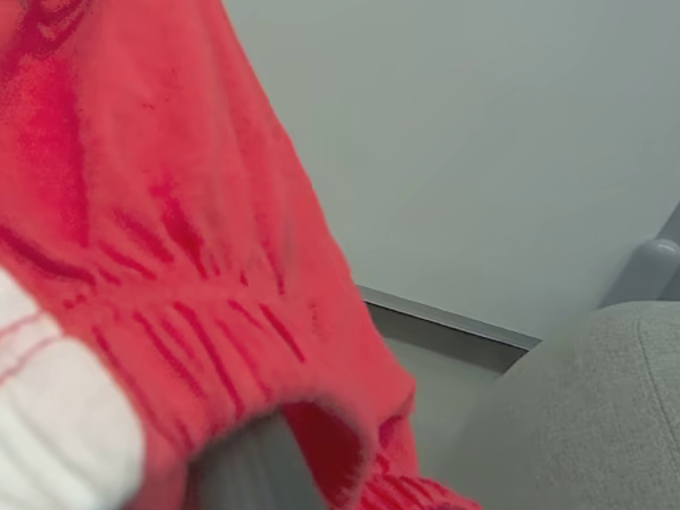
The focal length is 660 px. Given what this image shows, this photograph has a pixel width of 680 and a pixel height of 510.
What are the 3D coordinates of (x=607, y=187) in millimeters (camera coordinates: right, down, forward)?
(237, -64, 690)

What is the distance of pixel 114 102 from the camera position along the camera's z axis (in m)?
0.085

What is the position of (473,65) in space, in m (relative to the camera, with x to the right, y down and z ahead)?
(0.116, -0.170, 0.630)

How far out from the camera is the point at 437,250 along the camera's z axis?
74.6 centimetres

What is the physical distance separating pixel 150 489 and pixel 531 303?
2.431ft

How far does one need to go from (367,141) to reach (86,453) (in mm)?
638

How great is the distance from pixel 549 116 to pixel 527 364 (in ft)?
0.878

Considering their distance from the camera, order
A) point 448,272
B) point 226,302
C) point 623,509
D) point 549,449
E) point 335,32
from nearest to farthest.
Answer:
point 226,302 → point 623,509 → point 549,449 → point 335,32 → point 448,272

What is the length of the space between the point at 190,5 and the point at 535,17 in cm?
55.8

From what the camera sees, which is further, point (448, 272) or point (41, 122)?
point (448, 272)

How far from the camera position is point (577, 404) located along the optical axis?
417mm

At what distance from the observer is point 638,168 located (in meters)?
0.677

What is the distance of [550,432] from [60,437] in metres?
0.391

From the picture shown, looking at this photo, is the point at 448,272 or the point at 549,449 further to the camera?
the point at 448,272

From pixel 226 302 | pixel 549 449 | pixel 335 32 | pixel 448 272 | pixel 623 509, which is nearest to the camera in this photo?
pixel 226 302

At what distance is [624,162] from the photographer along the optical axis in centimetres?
67.5

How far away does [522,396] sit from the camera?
0.461m

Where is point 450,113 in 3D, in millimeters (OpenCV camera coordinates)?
(100, -133, 657)

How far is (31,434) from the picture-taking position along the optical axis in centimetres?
5.7

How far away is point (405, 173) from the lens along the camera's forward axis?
69.6 cm

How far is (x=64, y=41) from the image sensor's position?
89mm

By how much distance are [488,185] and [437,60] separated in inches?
5.42

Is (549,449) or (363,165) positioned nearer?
(549,449)
